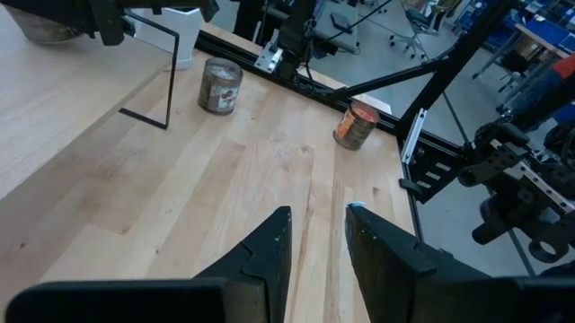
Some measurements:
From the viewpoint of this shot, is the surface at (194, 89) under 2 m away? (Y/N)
Y
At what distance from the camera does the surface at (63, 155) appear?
0.262 m
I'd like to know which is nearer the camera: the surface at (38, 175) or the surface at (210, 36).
The surface at (38, 175)
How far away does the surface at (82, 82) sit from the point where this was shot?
0.320 m
